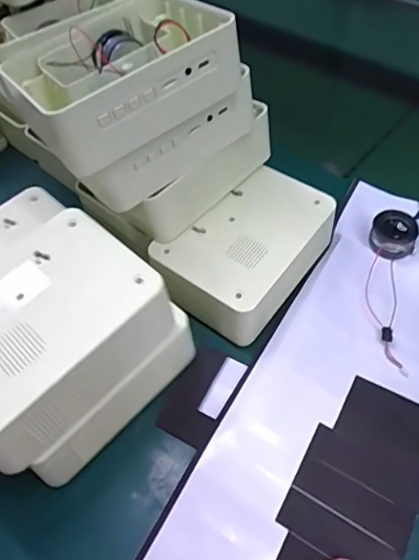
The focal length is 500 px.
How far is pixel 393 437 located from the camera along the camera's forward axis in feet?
1.199

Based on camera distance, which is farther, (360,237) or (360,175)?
(360,175)

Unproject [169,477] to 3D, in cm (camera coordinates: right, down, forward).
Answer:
(-2.8, 13.6, 36.0)

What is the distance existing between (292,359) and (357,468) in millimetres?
85

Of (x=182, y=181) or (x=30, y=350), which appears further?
(x=182, y=181)

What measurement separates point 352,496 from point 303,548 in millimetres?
46

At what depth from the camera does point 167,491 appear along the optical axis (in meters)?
0.355

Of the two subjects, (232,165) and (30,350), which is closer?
(30,350)

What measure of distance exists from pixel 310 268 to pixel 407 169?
178 millimetres

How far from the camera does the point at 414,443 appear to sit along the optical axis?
1.189ft

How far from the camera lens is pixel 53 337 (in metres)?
0.295

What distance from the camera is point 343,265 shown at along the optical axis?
43.9cm

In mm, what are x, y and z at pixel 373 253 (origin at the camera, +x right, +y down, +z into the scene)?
(145, -24, 446)

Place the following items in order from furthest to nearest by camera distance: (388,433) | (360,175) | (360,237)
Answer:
1. (360,175)
2. (360,237)
3. (388,433)

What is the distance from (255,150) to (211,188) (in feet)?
0.175

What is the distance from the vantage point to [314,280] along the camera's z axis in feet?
1.419

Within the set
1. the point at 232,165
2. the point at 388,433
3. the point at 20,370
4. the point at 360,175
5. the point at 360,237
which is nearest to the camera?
the point at 20,370

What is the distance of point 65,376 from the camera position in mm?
282

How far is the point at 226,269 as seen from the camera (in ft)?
1.273

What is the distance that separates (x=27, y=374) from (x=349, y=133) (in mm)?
442

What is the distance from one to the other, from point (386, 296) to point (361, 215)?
0.090 metres

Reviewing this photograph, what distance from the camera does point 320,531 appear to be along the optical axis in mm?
334

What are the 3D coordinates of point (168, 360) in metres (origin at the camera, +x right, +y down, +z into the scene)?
(-0.030, 0.058, 0.371)
